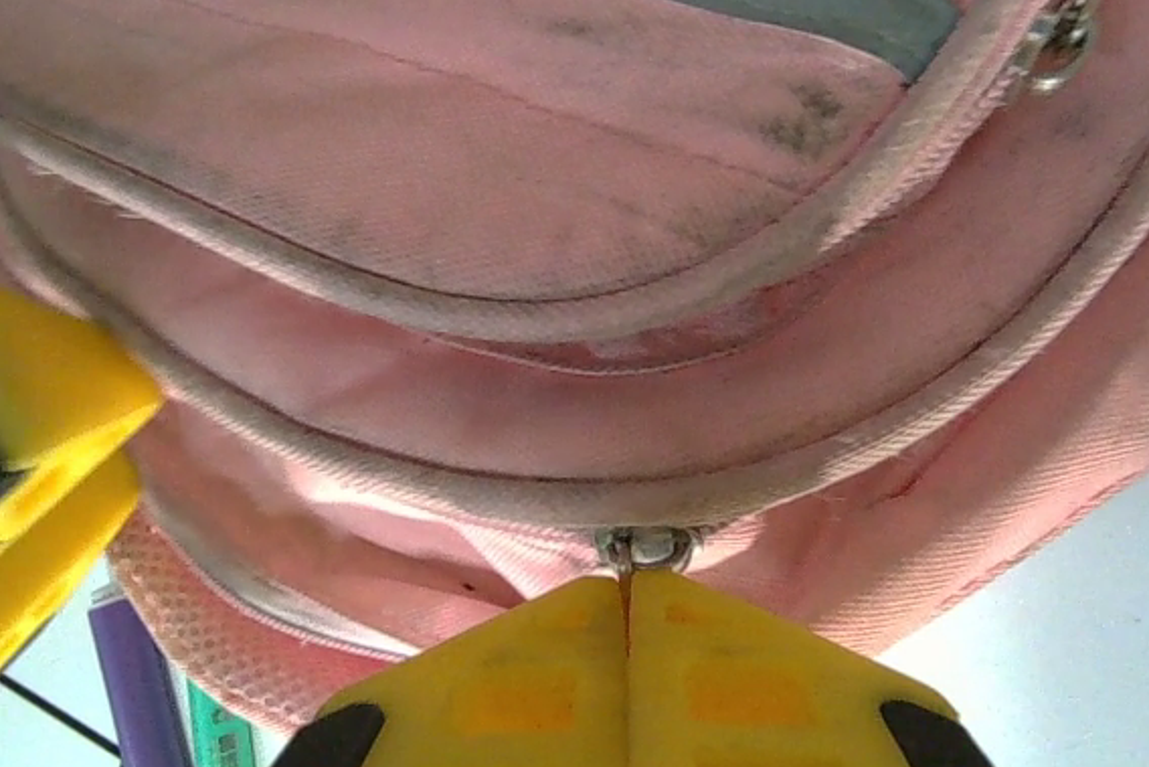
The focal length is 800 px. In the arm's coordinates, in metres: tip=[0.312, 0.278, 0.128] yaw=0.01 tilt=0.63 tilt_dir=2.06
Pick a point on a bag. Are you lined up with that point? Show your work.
Bag: at (567, 94)
Where the gripper would land if lowered vertically: (667, 582)
Error right in the image ≈ -0.012 m
Error up in the image ≈ 0.070 m
Image right, in the arm's axes = (cos(yaw), sin(yaw)) = (cos(0.01), sin(0.01)) = (1.000, 0.010)
Image up, in the arm's axes = (-sin(yaw), cos(yaw)) = (-0.010, 1.000)
Move = error right × image right + error up × image up = -0.012 × (1.000, 0.010) + 0.070 × (-0.010, 1.000) = (-0.013, 0.070) m
New position = tip + move = (0.312, 0.278) + (-0.013, 0.070) = (0.299, 0.348) m
Length of the move = √((-0.013)² + 0.070²) = 0.071 m
Lined up (within 0.02 m)? 0.071 ≥ 0.02, so no
